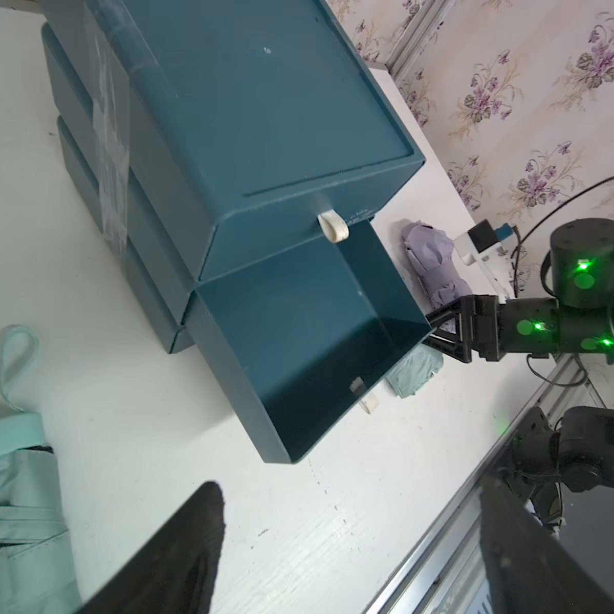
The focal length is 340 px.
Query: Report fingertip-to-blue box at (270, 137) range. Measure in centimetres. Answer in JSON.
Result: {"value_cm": 18.8}
